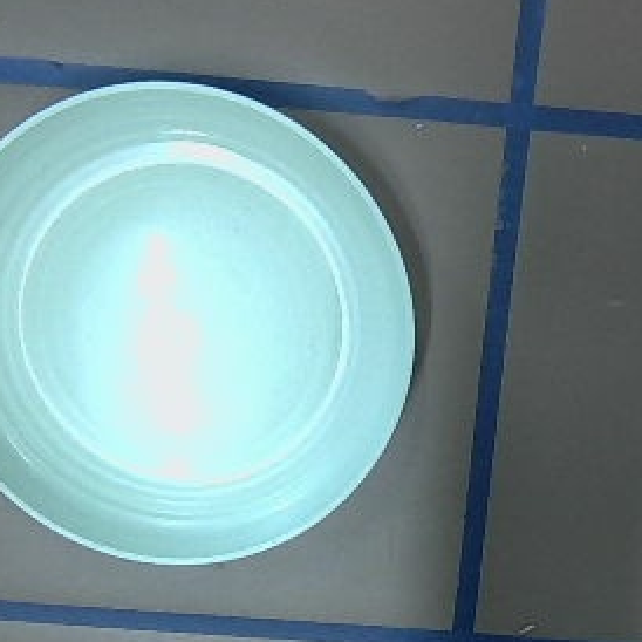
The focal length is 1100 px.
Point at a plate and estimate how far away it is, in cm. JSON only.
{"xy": [169, 315], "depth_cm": 46.0}
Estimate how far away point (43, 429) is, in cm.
46.6
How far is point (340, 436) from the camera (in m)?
0.47
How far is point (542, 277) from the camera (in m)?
0.47
